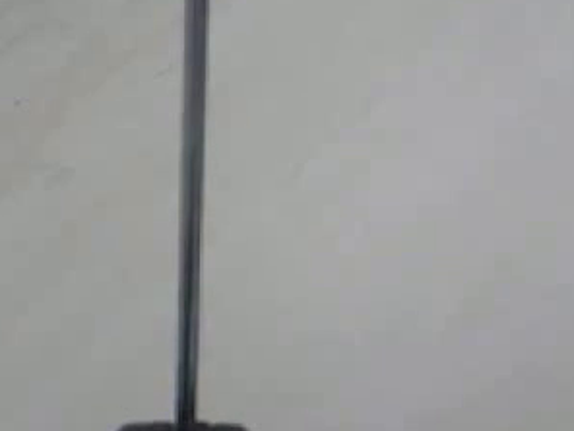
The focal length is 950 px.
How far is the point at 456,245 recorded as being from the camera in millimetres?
269

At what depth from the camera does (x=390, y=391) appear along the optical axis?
28.0 centimetres

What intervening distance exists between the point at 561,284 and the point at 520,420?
0.142ft

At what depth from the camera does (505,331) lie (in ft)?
0.92

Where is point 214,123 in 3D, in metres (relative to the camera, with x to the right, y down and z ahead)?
(-0.019, -0.024, 0.249)

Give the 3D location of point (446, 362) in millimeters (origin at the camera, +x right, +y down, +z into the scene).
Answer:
(45, 42, 280)

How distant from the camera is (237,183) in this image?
25.5cm

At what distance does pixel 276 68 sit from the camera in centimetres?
24.7

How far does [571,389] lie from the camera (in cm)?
28.8

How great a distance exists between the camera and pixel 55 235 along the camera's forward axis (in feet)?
0.83

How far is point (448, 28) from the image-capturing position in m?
0.25

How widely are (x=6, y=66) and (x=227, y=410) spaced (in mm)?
115

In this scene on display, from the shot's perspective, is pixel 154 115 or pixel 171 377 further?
pixel 171 377

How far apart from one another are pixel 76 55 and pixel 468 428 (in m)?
0.16

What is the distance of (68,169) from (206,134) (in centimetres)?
3.8

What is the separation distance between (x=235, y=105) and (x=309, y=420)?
0.10 m

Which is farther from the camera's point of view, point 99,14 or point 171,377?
point 171,377

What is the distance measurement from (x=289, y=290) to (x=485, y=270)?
5.4 cm

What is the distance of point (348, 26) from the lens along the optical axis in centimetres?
24.7

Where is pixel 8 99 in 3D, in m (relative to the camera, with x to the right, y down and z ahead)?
(-0.071, -0.030, 0.240)
